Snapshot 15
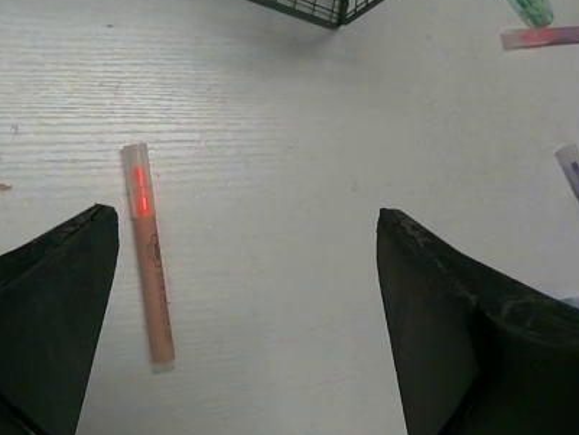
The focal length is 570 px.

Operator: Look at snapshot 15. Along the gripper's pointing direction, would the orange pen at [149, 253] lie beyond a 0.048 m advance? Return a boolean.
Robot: true
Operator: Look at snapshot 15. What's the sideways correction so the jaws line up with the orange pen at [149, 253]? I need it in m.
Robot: Centering the tool tip on the orange pen at [149, 253] calls for a sideways translation of 0.056 m left.
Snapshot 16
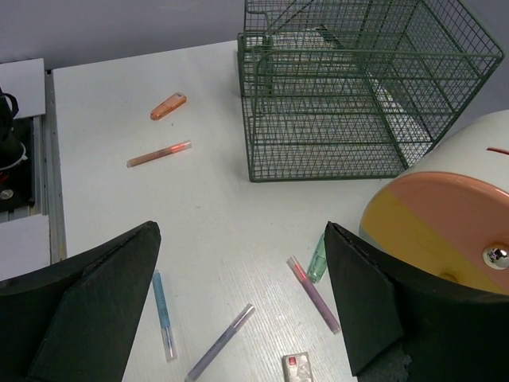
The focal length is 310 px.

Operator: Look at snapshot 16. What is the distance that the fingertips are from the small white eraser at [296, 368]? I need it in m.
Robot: Distance from the fingertips to the small white eraser at [296, 368]: 0.306 m.
